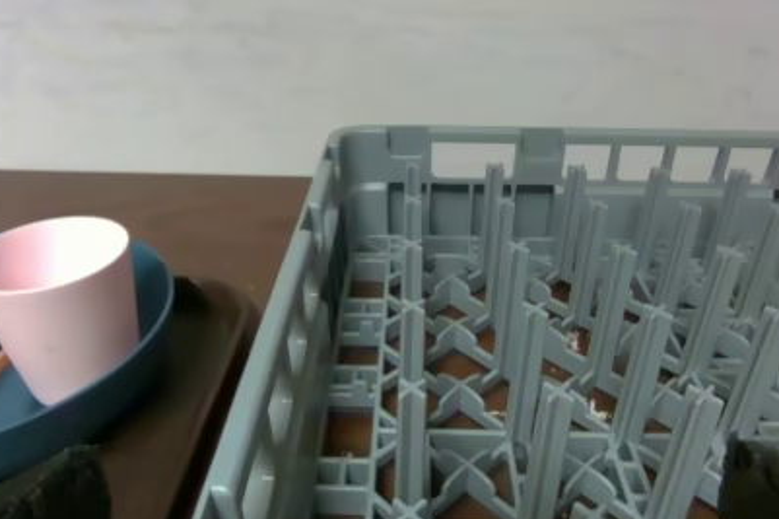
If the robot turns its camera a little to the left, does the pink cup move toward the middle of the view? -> Yes
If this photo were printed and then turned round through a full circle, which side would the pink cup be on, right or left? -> Left
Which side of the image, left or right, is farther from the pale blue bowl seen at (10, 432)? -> Right
